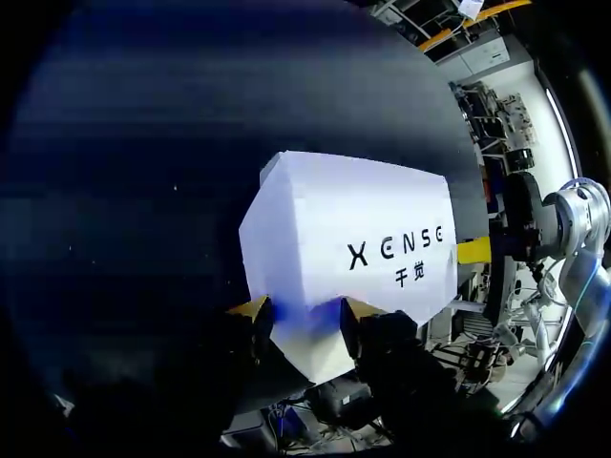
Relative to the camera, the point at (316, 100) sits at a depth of 165 mm.
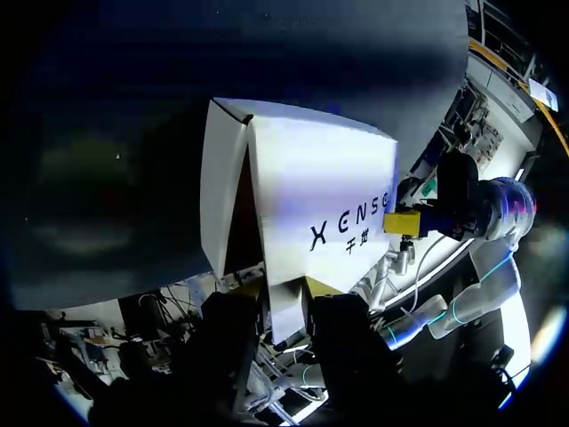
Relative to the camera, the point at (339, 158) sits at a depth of 105 mm.
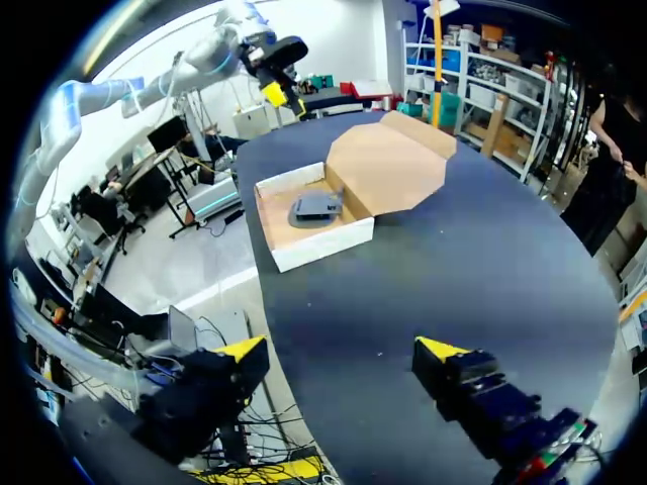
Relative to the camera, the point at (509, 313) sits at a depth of 214 mm.
